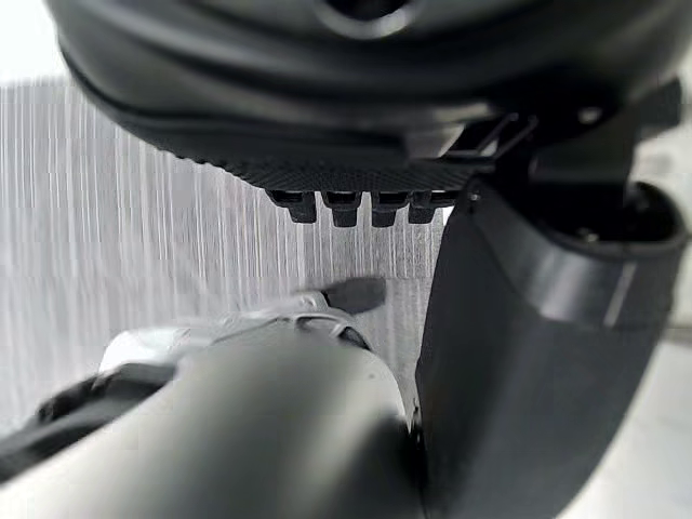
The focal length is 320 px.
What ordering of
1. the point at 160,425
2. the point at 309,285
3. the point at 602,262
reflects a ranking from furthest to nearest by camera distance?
the point at 309,285 > the point at 160,425 > the point at 602,262

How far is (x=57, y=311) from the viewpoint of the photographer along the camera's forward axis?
0.655 metres

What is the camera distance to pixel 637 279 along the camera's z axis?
3.4 cm

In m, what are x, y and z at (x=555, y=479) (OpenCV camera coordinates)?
(0.030, 0.032, 0.050)

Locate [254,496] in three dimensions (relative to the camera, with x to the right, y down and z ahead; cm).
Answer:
(-1.7, 3.5, 5.0)

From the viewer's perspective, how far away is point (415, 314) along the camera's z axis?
602 millimetres

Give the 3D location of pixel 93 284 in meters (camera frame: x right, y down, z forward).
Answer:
(-0.546, 0.016, 0.647)

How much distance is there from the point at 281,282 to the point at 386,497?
582mm

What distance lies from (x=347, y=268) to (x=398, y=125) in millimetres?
564

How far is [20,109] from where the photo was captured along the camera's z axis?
66.1 centimetres

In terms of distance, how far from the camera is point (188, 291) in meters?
0.632

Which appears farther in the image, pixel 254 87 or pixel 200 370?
pixel 200 370

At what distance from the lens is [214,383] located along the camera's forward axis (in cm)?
6.9

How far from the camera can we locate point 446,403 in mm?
60

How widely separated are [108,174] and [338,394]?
31.43 inches

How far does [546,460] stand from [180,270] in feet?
2.308

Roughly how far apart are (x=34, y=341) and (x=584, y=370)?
0.960m

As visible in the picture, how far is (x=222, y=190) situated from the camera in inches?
24.70

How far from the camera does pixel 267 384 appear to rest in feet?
0.232

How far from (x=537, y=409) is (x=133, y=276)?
76.8cm

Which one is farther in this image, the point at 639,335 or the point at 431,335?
the point at 431,335

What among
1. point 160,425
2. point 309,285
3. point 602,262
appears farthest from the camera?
point 309,285

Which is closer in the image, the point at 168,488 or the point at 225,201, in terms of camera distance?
the point at 168,488
